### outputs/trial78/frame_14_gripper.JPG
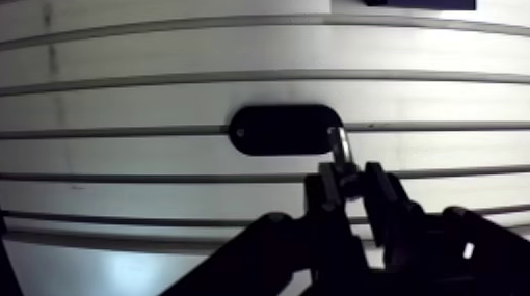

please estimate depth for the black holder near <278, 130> 0.358 meters
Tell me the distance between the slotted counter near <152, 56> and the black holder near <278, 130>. 0.134 meters
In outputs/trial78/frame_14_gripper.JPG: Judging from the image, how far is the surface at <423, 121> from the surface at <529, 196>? 0.175 meters
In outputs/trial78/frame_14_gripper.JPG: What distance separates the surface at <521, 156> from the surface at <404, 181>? 0.142 meters
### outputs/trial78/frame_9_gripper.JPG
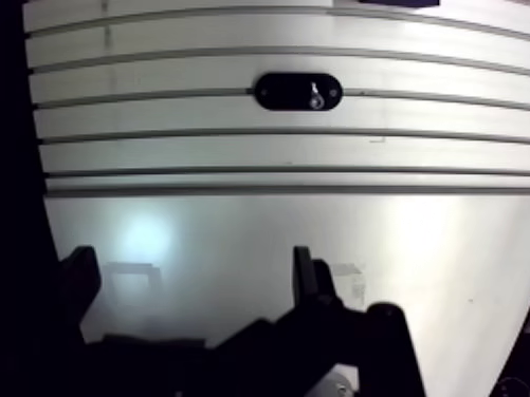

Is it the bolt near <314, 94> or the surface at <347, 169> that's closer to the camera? The bolt near <314, 94>
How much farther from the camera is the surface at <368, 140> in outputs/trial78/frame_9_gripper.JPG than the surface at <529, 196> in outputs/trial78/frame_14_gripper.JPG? 0.117 meters
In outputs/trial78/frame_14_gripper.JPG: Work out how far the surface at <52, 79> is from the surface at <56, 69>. 0.011 meters
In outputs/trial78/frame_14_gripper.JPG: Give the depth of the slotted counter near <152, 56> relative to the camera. 0.352 meters
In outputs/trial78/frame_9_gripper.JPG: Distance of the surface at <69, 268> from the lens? 0.142 meters
